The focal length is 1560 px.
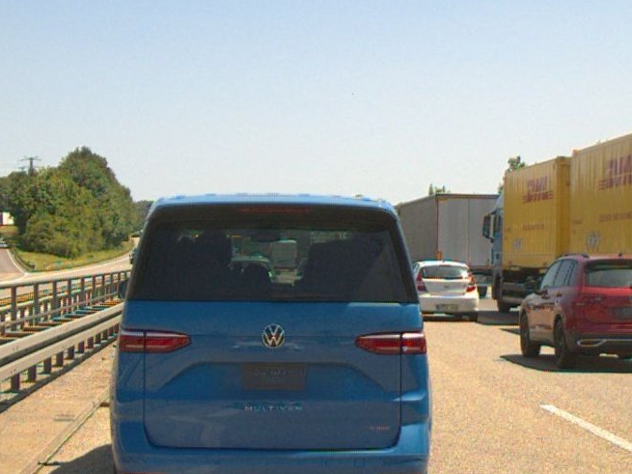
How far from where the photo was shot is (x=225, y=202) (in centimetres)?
879

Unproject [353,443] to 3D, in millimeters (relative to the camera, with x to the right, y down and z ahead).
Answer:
(211, 1105, 8740)

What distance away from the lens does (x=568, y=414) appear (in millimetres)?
15805

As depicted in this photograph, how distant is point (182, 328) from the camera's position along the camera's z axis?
870 cm

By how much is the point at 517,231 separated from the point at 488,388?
2549cm

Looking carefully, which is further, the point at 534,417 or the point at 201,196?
the point at 534,417

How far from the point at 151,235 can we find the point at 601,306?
14421mm

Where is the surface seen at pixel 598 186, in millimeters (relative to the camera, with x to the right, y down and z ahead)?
(6211, -1046, 34318)

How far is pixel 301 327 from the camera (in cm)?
872

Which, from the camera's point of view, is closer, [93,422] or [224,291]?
[224,291]

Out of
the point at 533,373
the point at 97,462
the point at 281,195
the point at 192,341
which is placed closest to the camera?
the point at 192,341

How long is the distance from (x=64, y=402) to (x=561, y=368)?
8.80m

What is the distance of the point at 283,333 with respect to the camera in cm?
847

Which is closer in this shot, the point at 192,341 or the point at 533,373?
the point at 192,341

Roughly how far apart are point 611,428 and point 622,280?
8.25 metres

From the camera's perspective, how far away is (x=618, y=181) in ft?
107

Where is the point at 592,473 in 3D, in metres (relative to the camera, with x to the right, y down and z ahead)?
(2.00, 1.63, 11.32)

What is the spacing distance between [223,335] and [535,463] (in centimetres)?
404

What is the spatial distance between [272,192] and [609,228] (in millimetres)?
24730

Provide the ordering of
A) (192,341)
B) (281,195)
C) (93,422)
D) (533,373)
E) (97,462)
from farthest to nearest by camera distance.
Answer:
(533,373), (93,422), (97,462), (281,195), (192,341)

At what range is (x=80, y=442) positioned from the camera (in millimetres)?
12902

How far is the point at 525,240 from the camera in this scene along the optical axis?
42.8 m

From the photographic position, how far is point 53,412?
1460 centimetres
